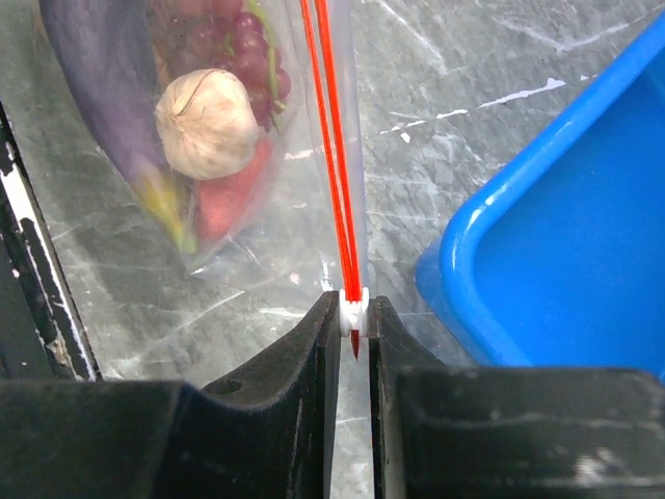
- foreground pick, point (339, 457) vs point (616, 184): point (339, 457)
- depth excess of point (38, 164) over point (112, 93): 3.2 inches
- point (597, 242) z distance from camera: 15.3 inches
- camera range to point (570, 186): 15.3 inches
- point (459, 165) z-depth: 14.4 inches
